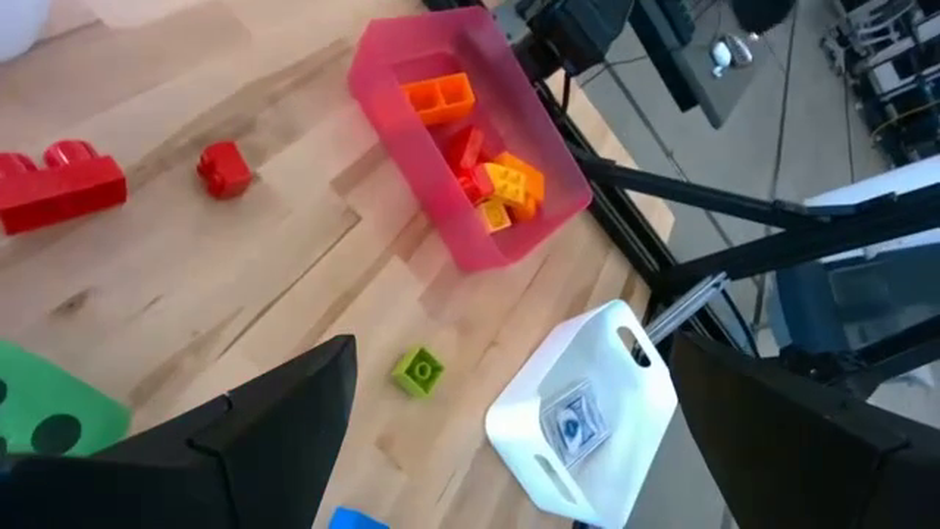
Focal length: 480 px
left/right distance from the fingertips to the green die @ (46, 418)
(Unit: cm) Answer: 20 centimetres left
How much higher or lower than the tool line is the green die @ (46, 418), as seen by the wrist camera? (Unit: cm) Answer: 8 centimetres down
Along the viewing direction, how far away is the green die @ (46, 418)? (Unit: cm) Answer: 21 centimetres
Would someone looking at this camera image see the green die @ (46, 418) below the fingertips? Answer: yes
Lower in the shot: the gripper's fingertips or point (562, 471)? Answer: point (562, 471)
